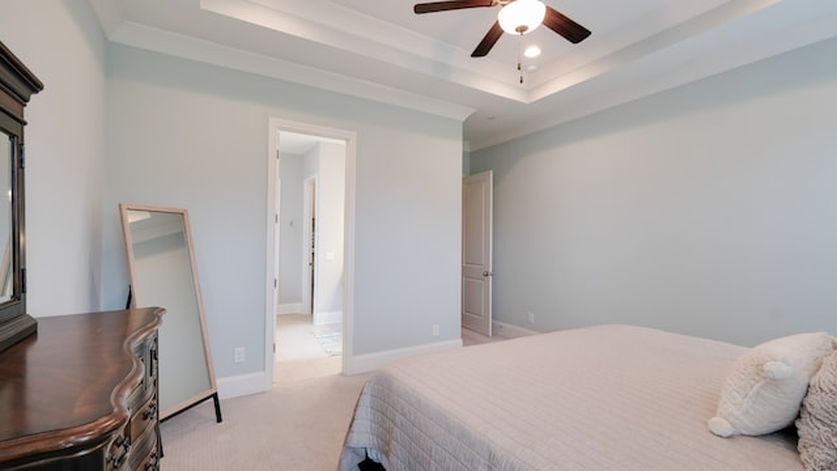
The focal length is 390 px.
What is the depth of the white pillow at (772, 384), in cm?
107.7
